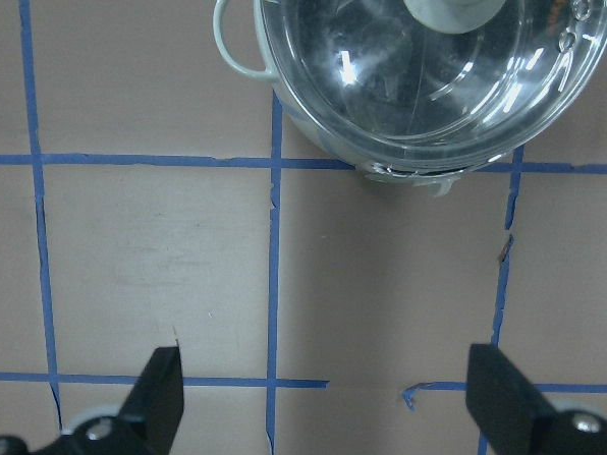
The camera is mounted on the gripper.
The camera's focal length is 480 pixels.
In end-effector coordinates, the vertical delta from the gripper's pointing axis to the pot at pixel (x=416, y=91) is 4.5 in up.
To be level with the pot, the gripper must still advance 10.8 in.
